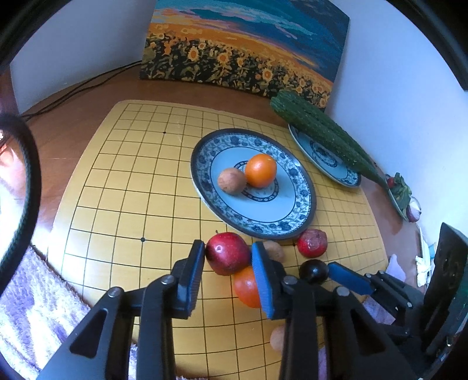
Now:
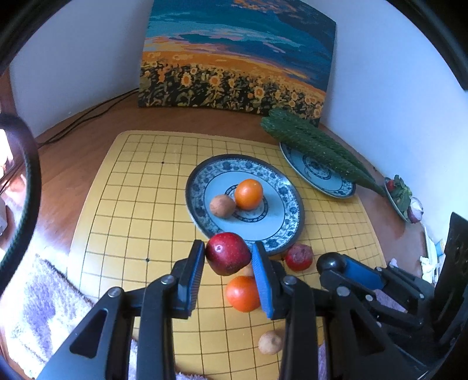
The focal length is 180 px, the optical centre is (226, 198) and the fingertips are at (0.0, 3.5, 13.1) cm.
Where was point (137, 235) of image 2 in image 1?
[131, 210]
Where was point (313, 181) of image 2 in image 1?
[321, 166]
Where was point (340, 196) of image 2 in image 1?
[347, 184]
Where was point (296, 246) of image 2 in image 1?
[310, 231]
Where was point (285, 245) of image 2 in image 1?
[298, 229]
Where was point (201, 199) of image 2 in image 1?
[208, 173]
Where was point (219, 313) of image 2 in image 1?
[226, 305]
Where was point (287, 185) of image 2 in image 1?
[297, 167]
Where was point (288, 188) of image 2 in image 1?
[298, 170]
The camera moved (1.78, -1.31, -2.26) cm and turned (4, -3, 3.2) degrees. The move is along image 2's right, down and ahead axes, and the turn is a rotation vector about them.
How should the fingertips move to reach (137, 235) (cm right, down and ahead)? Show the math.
In image 1: (131, 210)
Lens distortion: too large to triangulate
Depth ≈ 16.4 cm
Right of the camera ≈ -9.1 cm
Down from the camera ≈ 3.7 cm
From the fingertips = (right, down, depth) - fingertips = (-9.1, 3.7, 16.4) - (0.0, 3.5, 13.1) = (-9.1, 0.2, 3.3) cm
Between the fingers? no
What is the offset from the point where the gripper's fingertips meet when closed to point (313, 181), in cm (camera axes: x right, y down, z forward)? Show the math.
In image 1: (321, 166)
Lens distortion: too large to triangulate
Depth ≈ 27.4 cm
Right of the camera ≈ 14.5 cm
Down from the camera ≈ -2.9 cm
From the fingertips = (right, down, depth) - fingertips = (14.5, -2.9, 27.4) - (0.0, 3.5, 13.1) = (14.5, -6.4, 14.3) cm
Between the fingers? no
